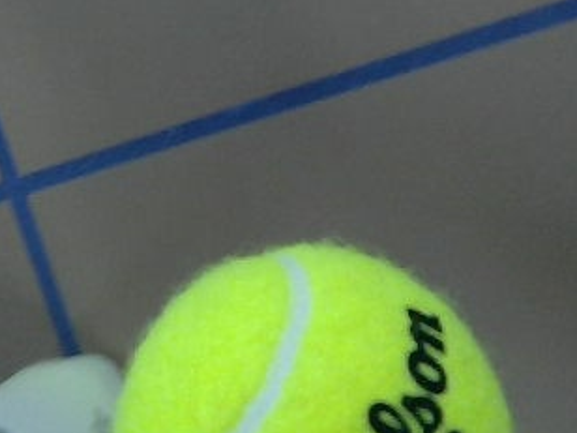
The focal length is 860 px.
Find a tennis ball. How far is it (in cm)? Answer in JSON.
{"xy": [313, 403], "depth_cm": 11.5}
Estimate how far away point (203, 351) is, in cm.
13.1
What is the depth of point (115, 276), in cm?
42.9
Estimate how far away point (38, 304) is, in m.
0.44
